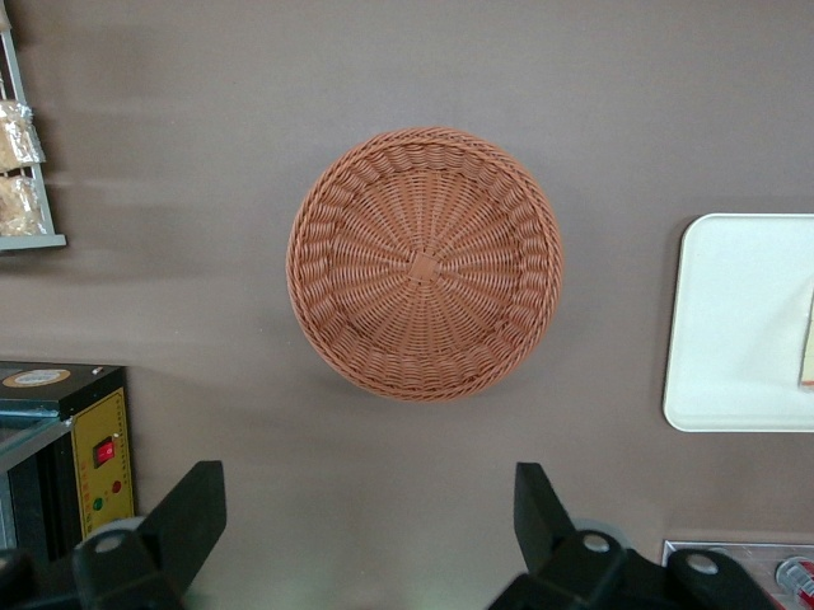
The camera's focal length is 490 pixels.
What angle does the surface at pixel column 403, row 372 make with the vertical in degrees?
around 42°
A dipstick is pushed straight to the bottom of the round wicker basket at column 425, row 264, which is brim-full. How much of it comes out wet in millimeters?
around 49 millimeters
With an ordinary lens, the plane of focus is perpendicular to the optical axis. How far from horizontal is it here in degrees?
around 11°
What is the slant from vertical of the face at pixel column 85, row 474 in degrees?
around 0°
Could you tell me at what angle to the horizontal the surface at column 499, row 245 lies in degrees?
around 6°
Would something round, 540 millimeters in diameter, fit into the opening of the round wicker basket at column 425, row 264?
no
